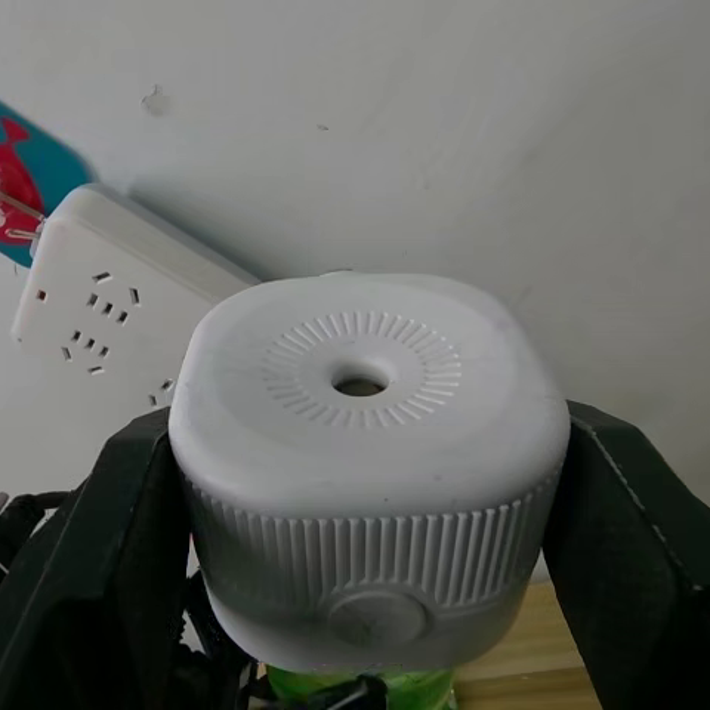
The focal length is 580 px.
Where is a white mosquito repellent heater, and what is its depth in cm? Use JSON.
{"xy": [369, 425], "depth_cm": 7.8}
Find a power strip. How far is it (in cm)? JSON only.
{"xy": [122, 287], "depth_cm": 21.3}
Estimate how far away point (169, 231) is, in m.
0.21
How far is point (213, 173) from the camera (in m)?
0.21
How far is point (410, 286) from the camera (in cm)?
10.6
